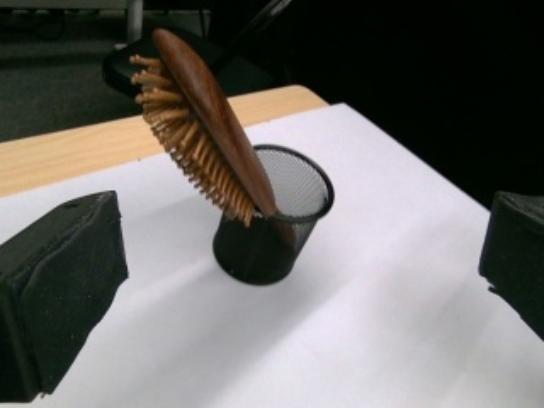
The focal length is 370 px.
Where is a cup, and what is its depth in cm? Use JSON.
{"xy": [257, 250], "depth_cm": 30.8}
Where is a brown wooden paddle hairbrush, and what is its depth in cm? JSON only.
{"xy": [189, 116], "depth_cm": 17.8}
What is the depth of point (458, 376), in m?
0.339
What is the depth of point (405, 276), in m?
0.407
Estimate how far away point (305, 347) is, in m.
0.313
